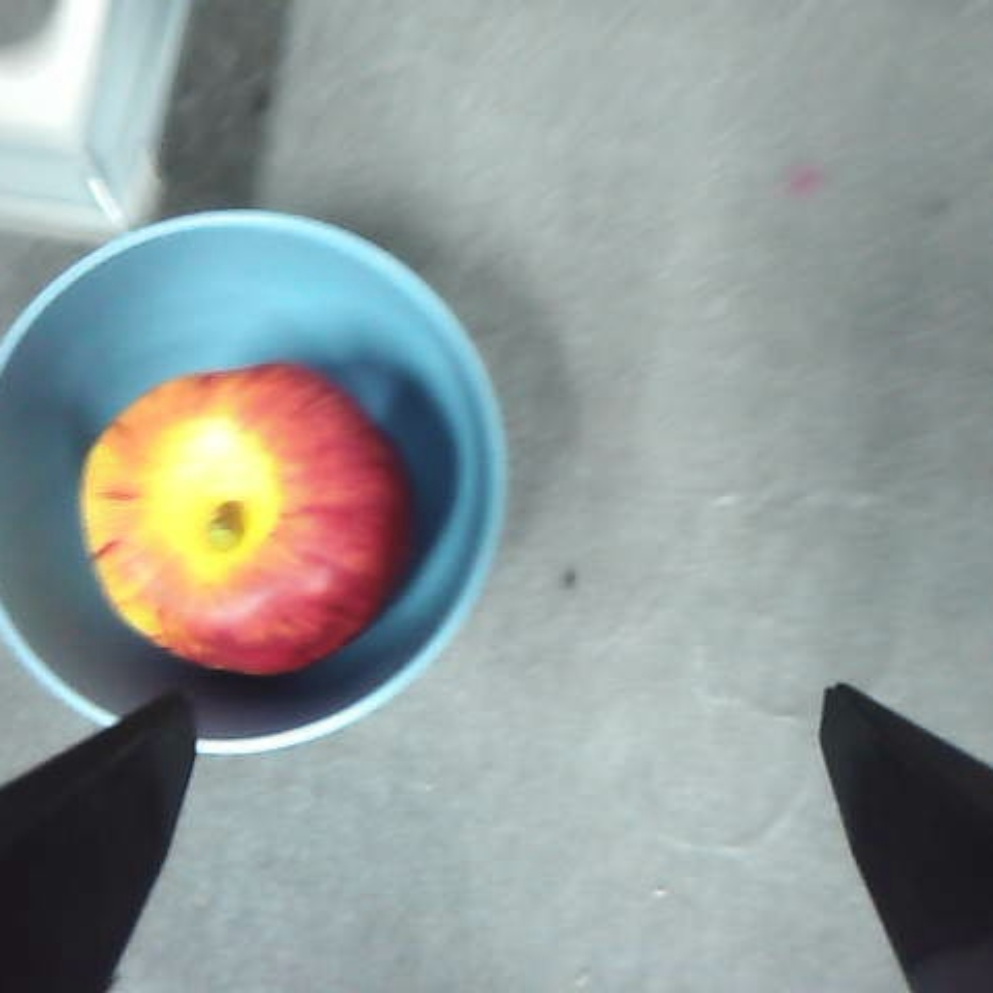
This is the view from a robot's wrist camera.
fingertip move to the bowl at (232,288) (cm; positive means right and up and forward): (-7.1, 3.5, 13.8)
